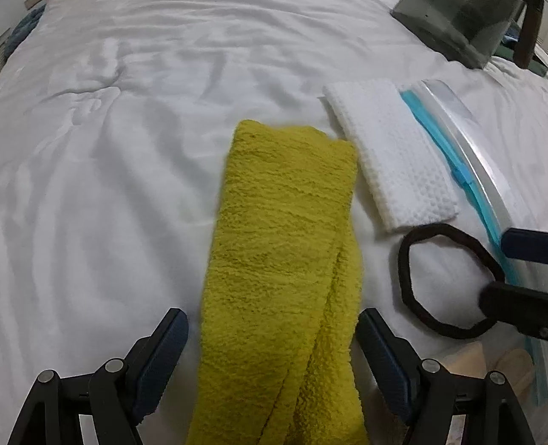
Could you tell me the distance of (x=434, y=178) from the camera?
0.123 meters

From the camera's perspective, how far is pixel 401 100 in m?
0.143

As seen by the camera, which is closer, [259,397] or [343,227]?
[259,397]

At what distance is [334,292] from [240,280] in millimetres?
37

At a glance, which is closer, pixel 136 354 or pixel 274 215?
pixel 136 354

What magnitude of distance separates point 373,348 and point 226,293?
0.201 feet

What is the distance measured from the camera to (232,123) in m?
0.148

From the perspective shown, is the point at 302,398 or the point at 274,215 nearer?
the point at 302,398

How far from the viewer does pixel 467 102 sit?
0.555 feet

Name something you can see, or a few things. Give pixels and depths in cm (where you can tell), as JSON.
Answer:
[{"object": "black hair band", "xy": [404, 280]}, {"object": "white waffle cloth", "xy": [392, 161], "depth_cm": 12.7}, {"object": "clear zip bag", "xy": [477, 161]}, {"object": "folded yellow towel", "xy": [286, 276], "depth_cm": 9.6}]

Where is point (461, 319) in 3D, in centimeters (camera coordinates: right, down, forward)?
(10.3, 5.0, 10.8)

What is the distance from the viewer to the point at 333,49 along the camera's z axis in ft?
0.603

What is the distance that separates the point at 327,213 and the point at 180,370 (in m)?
0.094

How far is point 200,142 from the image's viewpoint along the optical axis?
141 millimetres

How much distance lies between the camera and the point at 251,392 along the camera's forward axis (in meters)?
0.077

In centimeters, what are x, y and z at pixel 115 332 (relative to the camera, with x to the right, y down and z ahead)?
(-7.5, 5.0, 10.0)

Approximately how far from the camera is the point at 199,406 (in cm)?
7.6

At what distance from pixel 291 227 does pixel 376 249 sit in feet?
0.163
